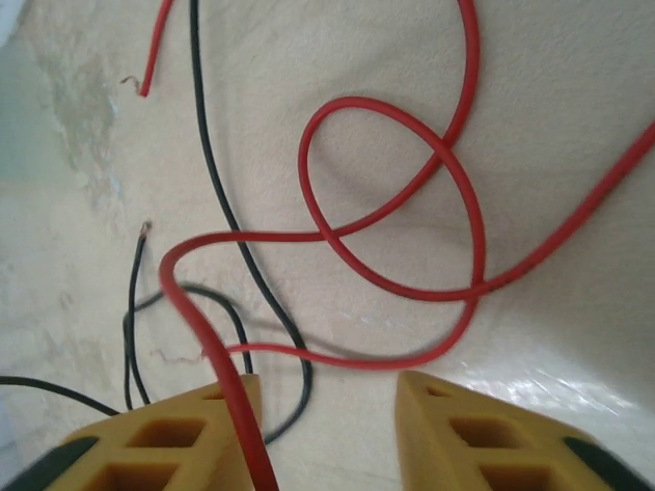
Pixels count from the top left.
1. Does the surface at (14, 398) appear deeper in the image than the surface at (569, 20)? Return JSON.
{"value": true}
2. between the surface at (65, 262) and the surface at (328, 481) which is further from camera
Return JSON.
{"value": "surface at (65, 262)"}
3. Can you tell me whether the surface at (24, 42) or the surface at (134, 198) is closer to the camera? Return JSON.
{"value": "surface at (134, 198)"}
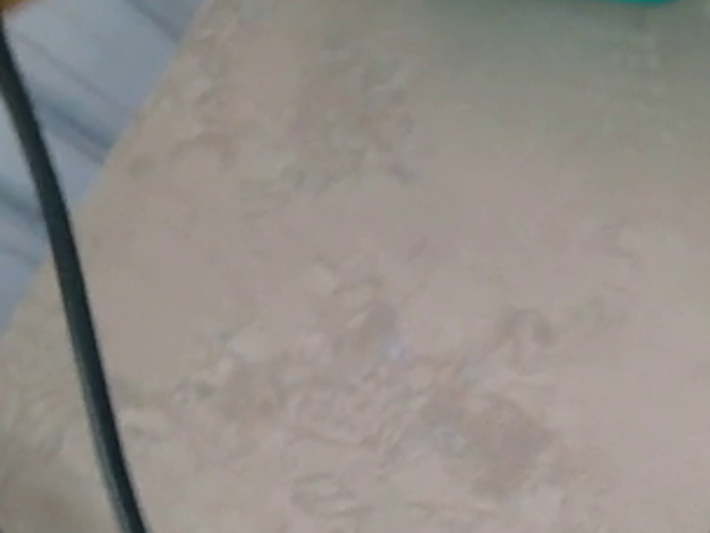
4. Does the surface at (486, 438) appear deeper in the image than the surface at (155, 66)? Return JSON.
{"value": false}
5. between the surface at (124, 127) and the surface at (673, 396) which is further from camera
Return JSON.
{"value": "surface at (124, 127)"}
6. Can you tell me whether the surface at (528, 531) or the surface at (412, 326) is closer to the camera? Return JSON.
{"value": "surface at (528, 531)"}
